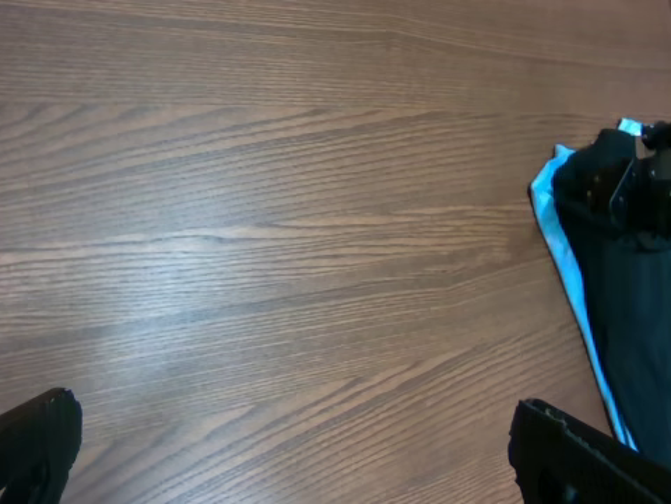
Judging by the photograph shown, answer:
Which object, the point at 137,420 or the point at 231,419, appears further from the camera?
the point at 231,419

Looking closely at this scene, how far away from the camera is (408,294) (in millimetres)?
503

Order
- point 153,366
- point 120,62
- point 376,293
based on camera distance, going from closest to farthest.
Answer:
point 153,366 → point 120,62 → point 376,293

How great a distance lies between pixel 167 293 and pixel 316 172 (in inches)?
7.68

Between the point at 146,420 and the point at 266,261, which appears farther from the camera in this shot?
the point at 266,261

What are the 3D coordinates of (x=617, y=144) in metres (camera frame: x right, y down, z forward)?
(0.413, -0.158, 0.701)

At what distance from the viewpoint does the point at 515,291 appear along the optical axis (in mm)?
578

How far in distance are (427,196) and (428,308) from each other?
13.0 cm

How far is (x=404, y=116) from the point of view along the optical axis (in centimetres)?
54.4

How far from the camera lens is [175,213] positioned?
398 millimetres

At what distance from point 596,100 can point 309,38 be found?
0.49m

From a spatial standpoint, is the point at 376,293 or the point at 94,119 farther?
the point at 376,293

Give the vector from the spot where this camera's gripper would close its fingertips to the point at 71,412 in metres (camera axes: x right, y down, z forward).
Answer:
(-0.046, 0.000, -0.005)

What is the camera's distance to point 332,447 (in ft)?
1.41

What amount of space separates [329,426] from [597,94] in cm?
65.7

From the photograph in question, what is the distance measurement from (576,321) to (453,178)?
25.6 cm

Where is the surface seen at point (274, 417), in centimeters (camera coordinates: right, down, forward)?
(-5.6, 15.0, 40.9)

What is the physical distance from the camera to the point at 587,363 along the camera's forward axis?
2.024 feet

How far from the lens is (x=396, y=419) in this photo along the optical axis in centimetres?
46.8

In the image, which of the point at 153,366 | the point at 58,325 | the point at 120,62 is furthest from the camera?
the point at 120,62

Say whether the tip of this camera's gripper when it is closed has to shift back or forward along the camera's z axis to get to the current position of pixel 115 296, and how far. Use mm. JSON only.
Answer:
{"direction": "forward", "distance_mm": 268}

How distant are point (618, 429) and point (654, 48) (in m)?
0.66

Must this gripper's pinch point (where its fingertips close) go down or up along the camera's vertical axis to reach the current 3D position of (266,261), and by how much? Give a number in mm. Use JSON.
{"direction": "up", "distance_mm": 25}

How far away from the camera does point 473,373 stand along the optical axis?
1.723 ft

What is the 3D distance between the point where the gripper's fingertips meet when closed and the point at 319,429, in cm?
35.8

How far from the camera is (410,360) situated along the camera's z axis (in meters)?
0.49

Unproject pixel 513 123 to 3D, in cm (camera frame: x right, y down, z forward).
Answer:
(23.9, -17.3, 63.2)
